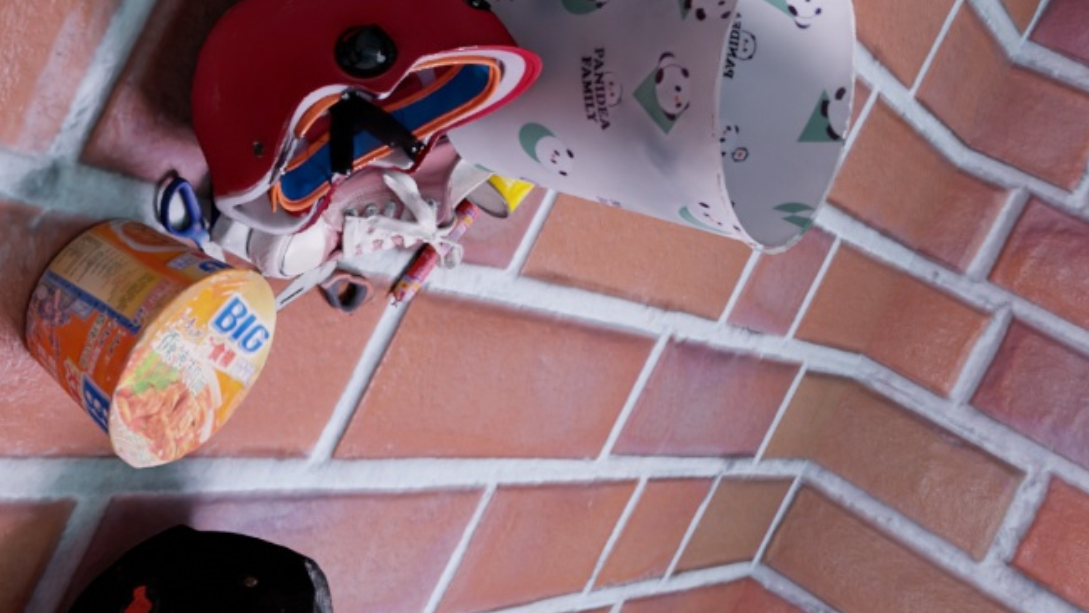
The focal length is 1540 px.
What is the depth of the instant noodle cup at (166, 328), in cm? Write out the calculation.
Opposite edges: (67, 244), (235, 412)
True size ≈ 16.4 cm
Size in pixels = √((235 − 67)² + (412 − 244)²) = 238 px
Distance from the camera = focal length × true size / size in pixels = 1540 × 16.4 / 238 = 106.1 cm
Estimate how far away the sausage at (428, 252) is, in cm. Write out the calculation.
Opposite edges: (473, 202), (391, 302)
True size ≈ 12.1 cm
Size in pixels = √((473 − 391)² + (302 − 202)²) = 129 px
Distance from the camera = focal length × true size / size in pixels = 1540 × 12.1 / 129 = 144.4 cm
